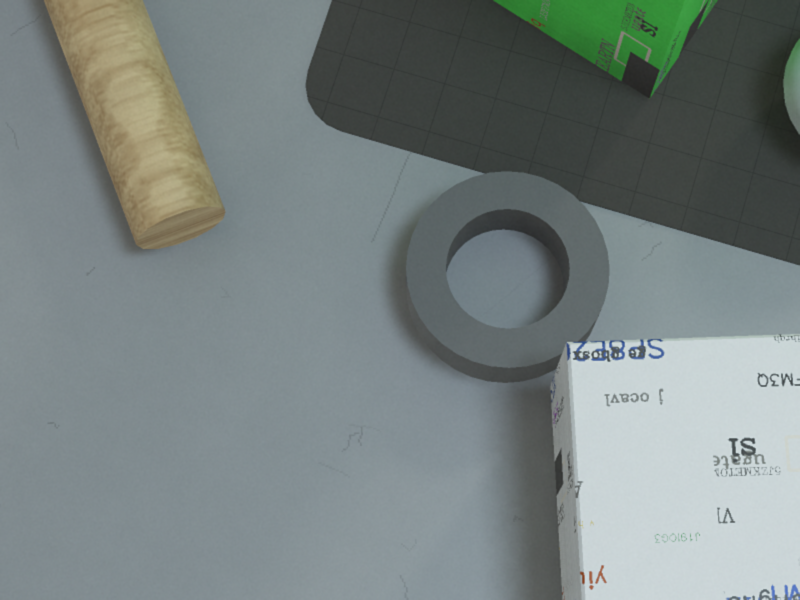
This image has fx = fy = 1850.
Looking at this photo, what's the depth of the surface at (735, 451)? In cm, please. 43.0 cm
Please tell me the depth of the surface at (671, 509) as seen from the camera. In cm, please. 42.7 cm
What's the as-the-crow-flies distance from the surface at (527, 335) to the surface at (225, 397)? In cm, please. 8.2 cm
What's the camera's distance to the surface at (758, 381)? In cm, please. 43.4 cm
